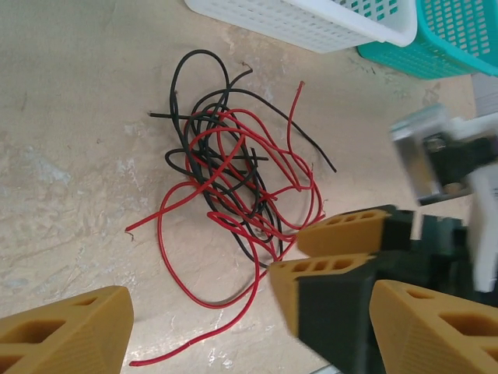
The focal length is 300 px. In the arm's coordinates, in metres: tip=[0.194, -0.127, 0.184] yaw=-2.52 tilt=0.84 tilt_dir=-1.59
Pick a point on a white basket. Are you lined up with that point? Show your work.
White basket: at (322, 26)
Going straight down, the gripper lands at: (125, 262)
Offset right in the picture ≈ 0.152 m
Offset up in the picture ≈ 0.224 m
Picture right, in the arm's axes = (cos(yaw), sin(yaw)) = (cos(-2.52), sin(-2.52)) = (-0.813, -0.582)
Picture up, in the arm's axes = (-sin(yaw), cos(yaw)) = (0.582, -0.813)
Move = offset right · picture right + offset up · picture up = 0.152 · (-0.813, -0.582) + 0.224 · (0.582, -0.813) = (0.007, -0.271) m
Goal = tip + move = (0.194, -0.127) + (0.007, -0.271) = (0.201, -0.398) m
Distance to move = √(0.007² + (-0.271)²) = 0.271 m
Lined up (within 0.02 m)? 0.271 ≥ 0.02, so no
